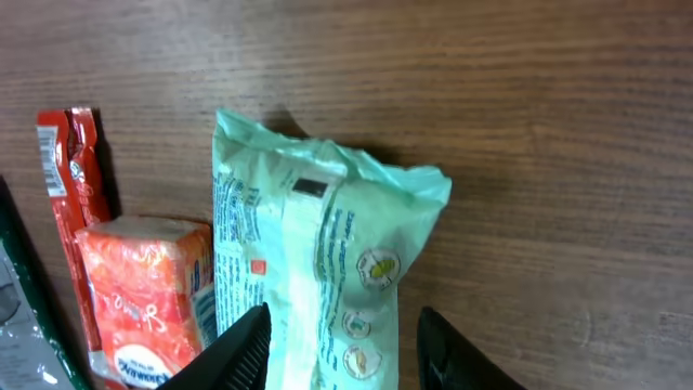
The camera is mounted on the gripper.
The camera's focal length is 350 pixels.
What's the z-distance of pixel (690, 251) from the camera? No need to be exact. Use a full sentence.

Pixel (690, 251) sits 0.10 m from the camera.

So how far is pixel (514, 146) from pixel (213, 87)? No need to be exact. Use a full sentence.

Going straight from pixel (514, 146) to pixel (213, 87) covers 0.11 m.

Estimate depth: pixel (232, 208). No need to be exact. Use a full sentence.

Pixel (232, 208) lies at roughly 0.11 m from the camera.

